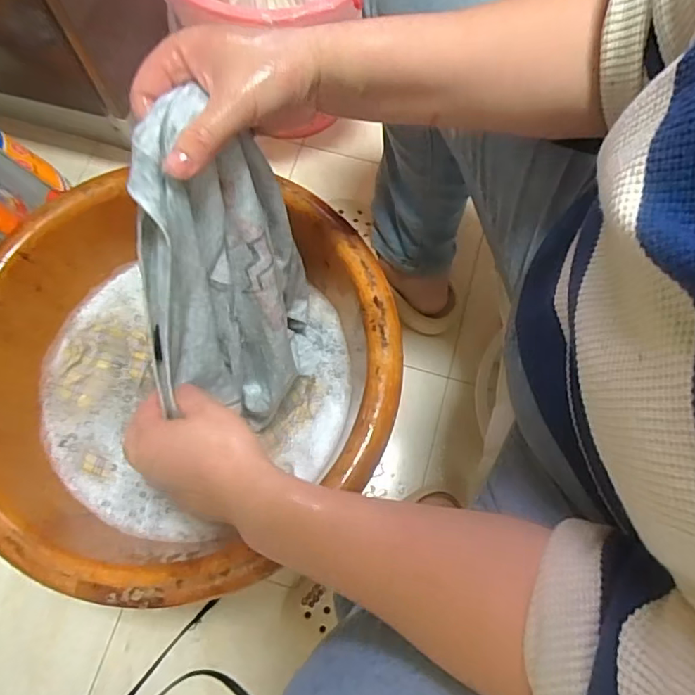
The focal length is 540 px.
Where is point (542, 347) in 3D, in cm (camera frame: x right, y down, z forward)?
(11.9, 0.0, 32.7)

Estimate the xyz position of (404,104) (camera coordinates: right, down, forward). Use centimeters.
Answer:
(3.6, -15.2, 33.5)

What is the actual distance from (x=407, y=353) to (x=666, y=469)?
53.2 cm

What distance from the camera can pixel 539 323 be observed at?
0.331 m

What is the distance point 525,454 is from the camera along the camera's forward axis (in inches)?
14.37

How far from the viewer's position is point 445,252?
0.631m

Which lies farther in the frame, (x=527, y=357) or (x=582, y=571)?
(x=527, y=357)

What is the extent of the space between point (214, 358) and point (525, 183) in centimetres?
27.8

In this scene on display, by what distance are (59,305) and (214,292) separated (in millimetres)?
241

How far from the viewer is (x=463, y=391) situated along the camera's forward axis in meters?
0.701

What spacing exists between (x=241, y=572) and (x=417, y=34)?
0.381m

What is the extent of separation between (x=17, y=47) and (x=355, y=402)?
2.111ft

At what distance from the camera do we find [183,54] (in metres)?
0.303

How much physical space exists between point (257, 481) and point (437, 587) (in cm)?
11.6

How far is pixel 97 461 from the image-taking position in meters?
0.520

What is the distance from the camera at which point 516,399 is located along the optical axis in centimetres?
35.0

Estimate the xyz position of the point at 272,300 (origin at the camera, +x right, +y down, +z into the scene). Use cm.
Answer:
(-5.7, -3.6, 40.7)

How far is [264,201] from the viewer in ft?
1.286

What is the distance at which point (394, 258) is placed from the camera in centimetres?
64.4

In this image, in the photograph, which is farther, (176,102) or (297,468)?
(297,468)

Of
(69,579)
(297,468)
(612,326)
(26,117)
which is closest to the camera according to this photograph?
(612,326)

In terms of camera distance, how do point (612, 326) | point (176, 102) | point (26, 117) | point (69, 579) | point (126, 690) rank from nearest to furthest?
point (612, 326), point (176, 102), point (69, 579), point (126, 690), point (26, 117)

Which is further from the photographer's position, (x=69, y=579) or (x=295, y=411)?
(x=295, y=411)
